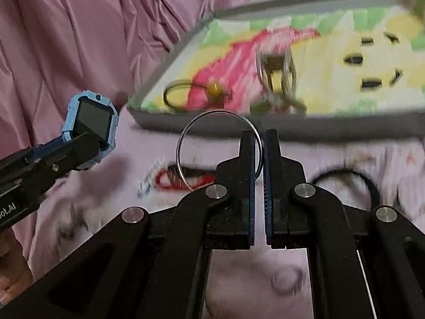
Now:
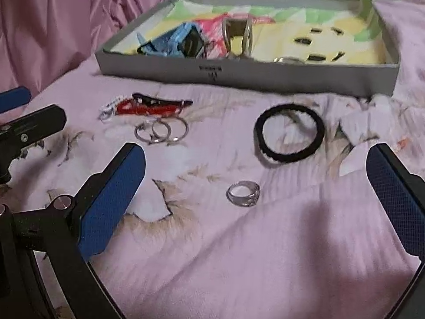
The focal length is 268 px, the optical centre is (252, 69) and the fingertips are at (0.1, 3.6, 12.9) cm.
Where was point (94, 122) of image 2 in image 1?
[132, 200]
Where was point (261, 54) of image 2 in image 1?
[308, 88]
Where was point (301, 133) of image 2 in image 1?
[354, 198]
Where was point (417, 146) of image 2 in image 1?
out of view
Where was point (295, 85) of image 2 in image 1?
[347, 132]
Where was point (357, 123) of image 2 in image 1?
[417, 193]
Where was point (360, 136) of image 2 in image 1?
[421, 207]
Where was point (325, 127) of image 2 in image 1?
[381, 199]
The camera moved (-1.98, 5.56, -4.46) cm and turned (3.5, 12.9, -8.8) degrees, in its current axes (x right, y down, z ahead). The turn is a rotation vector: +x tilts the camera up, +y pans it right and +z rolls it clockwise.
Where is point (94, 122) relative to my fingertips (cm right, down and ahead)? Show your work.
Same point in image 1: (132, 200)
Lens distortion: too large to triangulate
Depth by eye ≈ 20.1 cm
Right of the camera ≈ -13.9 cm
Down from the camera ≈ 4.6 cm
From the fingertips = (right, down, depth) - fingertips = (-13.9, 4.6, 20.1) - (0.1, 3.6, 12.9) = (-14.0, 1.0, 7.2) cm
Would closing now pinch that exact spot? no
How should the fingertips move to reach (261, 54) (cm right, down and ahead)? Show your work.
Same point in image 1: (308, 88)
Lens distortion: small
Without the rotation = (308, 88) rotated by (-3.5, -12.9, 8.8) degrees = (242, 108)
Parallax in y = 108 - 54 = 54 px
Pixels from centre = 108 - 69 = 39 px
Depth = (focal length × move down - pixels from centre × move ahead) / parallax = (268 × 5.56 - 39 × (-4.46)) / 54 = (1490.08 - (-173.94)) / 54 = 1664.02 / 54 = 30.8 cm
Right of the camera = (x - centre x) × depth / focal length = (261 - 252) × 30.8 / 268 = 1.0 cm
Down from the camera = (y - centre y) × depth / focal length = (54 - 69) × 30.8 / 268 = -1.7 cm
From the fingertips = (right, down, depth) - fingertips = (1.0, -1.7, 30.8) - (0.1, 3.6, 12.9) = (0.9, -5.3, 17.9) cm
Would closing now pinch that exact spot? no
